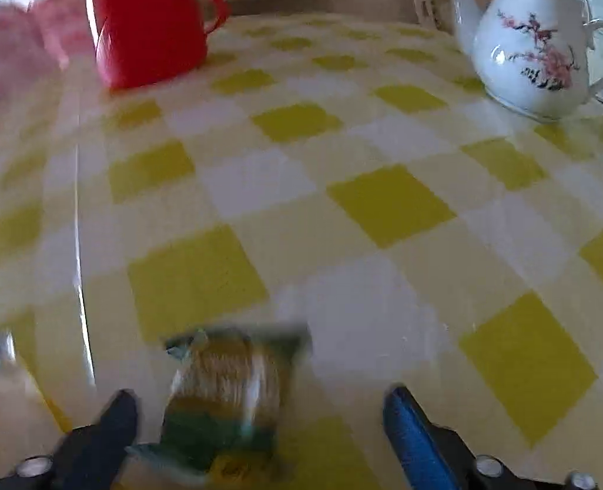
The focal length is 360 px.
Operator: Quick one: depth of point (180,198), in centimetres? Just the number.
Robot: 20.1
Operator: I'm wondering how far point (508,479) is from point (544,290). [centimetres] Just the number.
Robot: 11.8
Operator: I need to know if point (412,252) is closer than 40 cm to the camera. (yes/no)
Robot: yes
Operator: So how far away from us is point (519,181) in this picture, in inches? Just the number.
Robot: 8.3
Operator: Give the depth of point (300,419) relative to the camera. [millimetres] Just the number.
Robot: 113
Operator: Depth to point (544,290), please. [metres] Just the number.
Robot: 0.148
